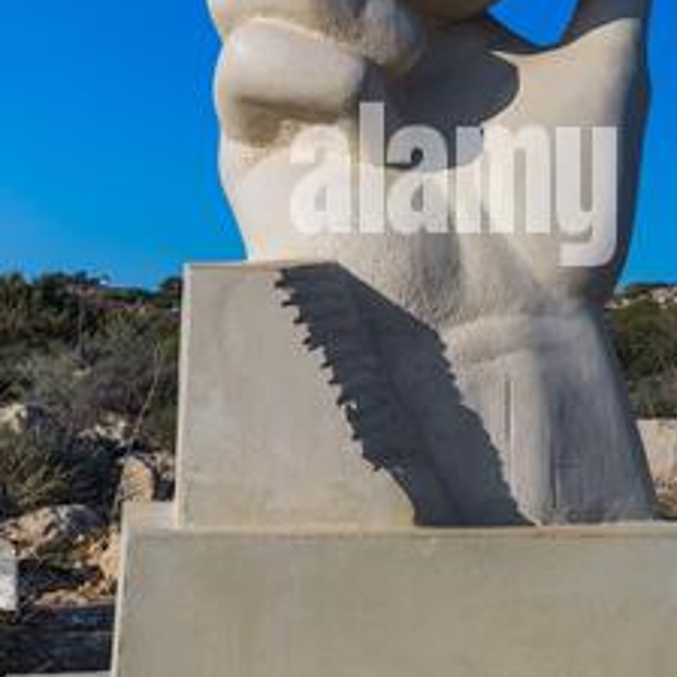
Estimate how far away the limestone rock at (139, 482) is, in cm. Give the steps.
Opposite edges: (136, 455), (136, 504)
Actual span: about 30.3 cm
Span in pixels = 504 - 455 = 49 px
Focal length: about 1420 px
Distance = focal length * actual span / span in pixels = 1420 * 30.3 / 49 = 878.1 cm
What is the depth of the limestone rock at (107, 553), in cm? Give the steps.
Opposite edges: (111, 527), (106, 586)
Actual span: about 31.3 cm
Span in pixels = sqrt((111 - 106)^2 + (586 - 527)^2) = 59 px
Distance = focal length * actual span / span in pixels = 1420 * 31.3 / 59 = 753.3 cm
